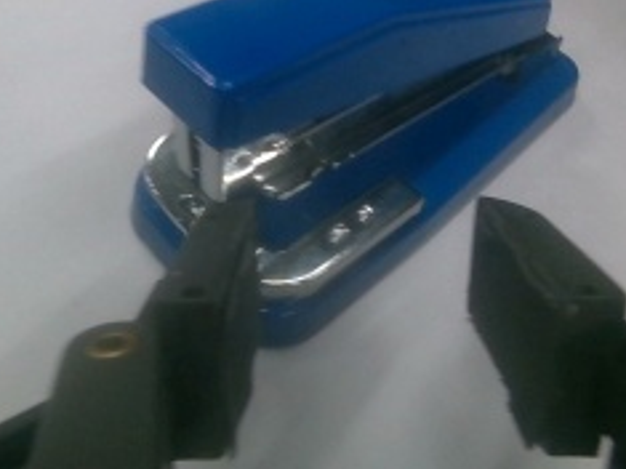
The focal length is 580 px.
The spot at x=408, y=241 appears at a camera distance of 13.7 cm.
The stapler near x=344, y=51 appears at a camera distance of 10.1 cm.
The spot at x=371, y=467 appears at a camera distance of 11.2 cm.
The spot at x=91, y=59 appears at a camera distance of 17.4 cm.
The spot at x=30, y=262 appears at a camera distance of 13.2 cm.
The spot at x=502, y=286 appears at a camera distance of 8.7 cm.
